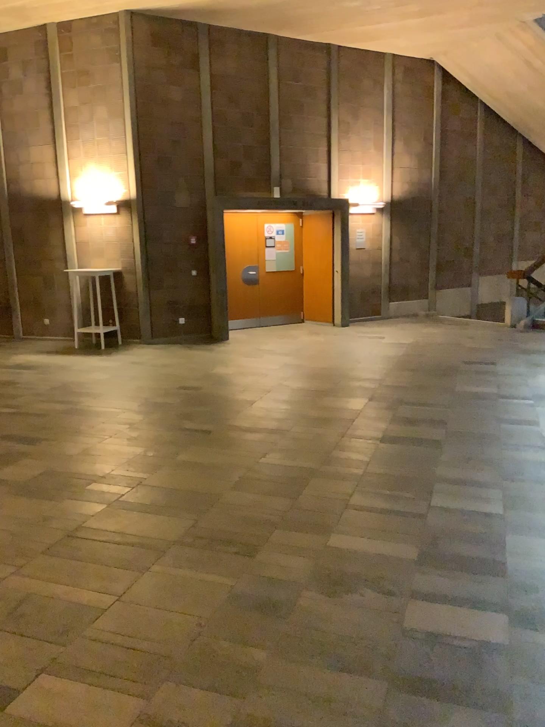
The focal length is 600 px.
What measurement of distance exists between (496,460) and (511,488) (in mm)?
496

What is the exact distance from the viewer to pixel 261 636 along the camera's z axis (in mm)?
2369

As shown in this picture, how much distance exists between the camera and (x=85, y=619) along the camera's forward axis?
2490 mm

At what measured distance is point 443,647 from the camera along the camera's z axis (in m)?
2.28

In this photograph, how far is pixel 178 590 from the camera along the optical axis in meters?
2.69

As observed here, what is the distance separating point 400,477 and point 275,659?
6.24 ft

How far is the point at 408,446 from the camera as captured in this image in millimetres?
4500

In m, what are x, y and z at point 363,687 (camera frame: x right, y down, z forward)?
(0.32, 1.15, 2.09)

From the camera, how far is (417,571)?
9.25 ft

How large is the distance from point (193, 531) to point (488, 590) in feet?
4.92

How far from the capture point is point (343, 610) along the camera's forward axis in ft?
8.28

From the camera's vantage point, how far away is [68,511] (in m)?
3.51

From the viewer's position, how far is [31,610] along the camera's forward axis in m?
2.56

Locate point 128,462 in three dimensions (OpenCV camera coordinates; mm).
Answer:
(-1009, 755, 4250)

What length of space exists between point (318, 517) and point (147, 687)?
4.86ft

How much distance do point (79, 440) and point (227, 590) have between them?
246cm

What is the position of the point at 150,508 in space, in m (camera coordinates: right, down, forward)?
(-0.71, 0.89, 3.53)
